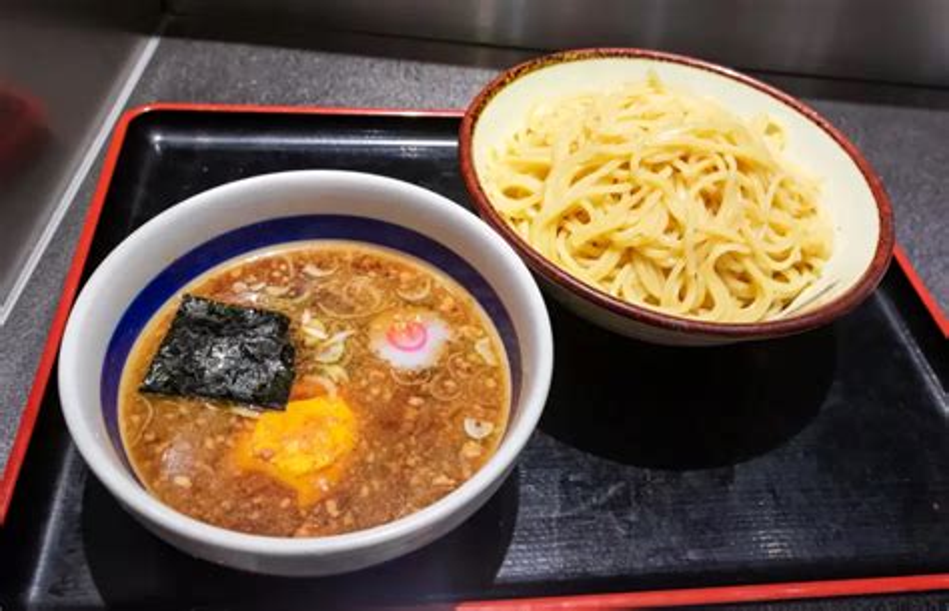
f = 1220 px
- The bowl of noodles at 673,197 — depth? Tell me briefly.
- Estimated at 52.4 cm.
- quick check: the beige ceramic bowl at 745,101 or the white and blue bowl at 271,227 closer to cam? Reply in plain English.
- The white and blue bowl, by the look of it.
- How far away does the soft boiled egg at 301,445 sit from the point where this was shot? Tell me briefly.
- It's roughly 42.3 cm from the lens.
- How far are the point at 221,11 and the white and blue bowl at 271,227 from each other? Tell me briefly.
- Best guess: 30.2 cm.
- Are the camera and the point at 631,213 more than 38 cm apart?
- yep
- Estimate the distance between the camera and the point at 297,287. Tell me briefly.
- Looks like 47.1 cm.
